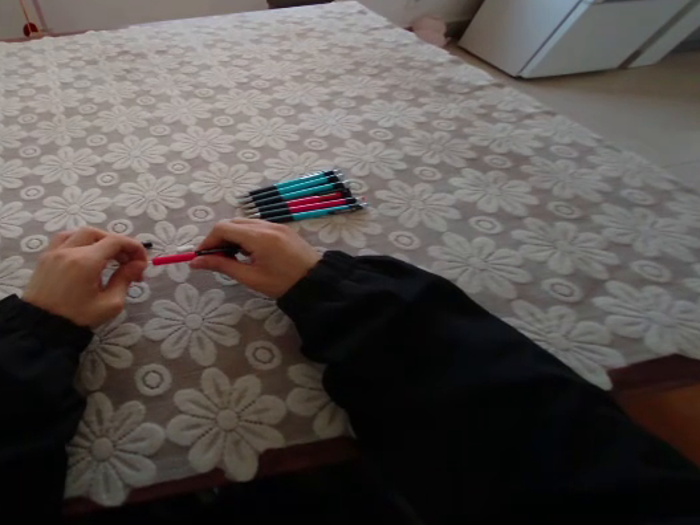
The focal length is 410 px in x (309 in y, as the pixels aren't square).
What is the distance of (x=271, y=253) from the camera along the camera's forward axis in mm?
353

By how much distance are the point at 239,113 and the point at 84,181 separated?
27.0 cm

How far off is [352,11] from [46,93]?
2.322 feet

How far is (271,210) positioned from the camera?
0.464m

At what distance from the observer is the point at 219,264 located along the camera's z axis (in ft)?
1.204

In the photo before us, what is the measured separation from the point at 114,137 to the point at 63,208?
0.556ft

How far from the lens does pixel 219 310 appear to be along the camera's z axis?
1.296 feet

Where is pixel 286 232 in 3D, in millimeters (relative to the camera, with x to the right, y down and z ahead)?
(-51, -31, 375)

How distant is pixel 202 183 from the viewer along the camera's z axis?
46.9cm

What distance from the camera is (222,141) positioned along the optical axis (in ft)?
1.695

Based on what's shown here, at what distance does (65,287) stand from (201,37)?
0.724m

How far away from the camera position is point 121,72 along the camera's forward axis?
565mm

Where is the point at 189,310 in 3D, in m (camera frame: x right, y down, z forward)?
(-0.141, 0.065, 0.386)

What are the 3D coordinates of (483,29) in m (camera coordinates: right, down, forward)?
(0.643, -1.435, 2.081)

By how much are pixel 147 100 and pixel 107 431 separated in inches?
21.58

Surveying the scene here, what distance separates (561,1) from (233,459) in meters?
2.209

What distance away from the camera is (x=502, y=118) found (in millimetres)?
670

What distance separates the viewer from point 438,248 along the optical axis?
1.653 feet
